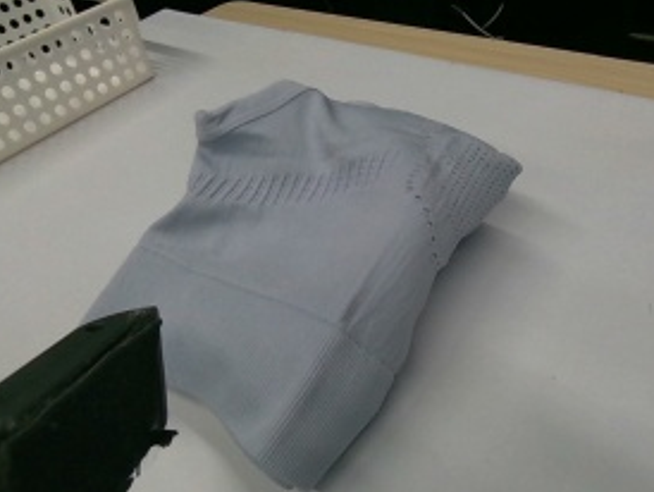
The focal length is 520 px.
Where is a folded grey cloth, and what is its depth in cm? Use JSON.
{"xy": [316, 285], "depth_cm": 20.9}
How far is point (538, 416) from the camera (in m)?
0.210
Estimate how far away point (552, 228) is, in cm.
28.3
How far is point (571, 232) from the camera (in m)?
0.278
